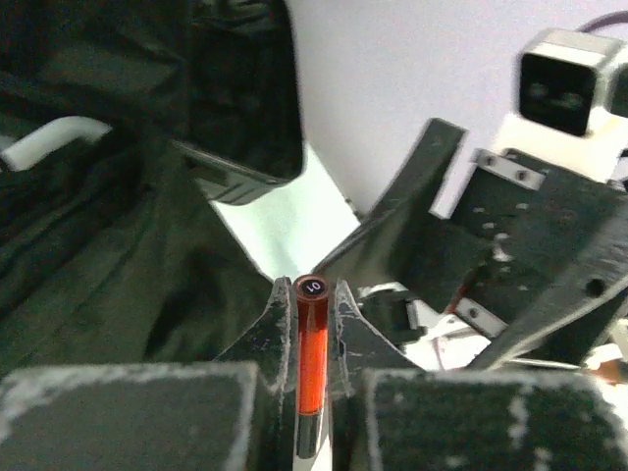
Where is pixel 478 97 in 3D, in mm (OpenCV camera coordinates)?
(273, -228, 690)

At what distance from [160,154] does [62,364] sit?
176 mm

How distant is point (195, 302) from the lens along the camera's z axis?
0.35 meters

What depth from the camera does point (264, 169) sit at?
1.821ft

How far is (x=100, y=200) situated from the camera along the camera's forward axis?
0.27 metres

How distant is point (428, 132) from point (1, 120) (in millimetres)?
341

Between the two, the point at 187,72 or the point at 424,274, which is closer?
the point at 424,274

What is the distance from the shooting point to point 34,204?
0.25 meters

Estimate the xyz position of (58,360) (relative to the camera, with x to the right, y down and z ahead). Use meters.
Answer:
(-0.135, 0.066, 0.224)

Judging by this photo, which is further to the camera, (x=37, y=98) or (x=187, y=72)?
(x=187, y=72)

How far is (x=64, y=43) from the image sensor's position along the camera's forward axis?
0.44 metres

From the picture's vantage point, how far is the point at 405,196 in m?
0.22

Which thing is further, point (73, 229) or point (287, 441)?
point (73, 229)

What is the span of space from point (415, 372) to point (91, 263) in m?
0.24

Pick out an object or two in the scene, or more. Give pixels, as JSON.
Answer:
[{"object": "pen", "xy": [311, 363]}]

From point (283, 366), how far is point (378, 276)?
0.569 feet

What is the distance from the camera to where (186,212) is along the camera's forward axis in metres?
0.38

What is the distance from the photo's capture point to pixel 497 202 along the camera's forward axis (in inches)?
8.92
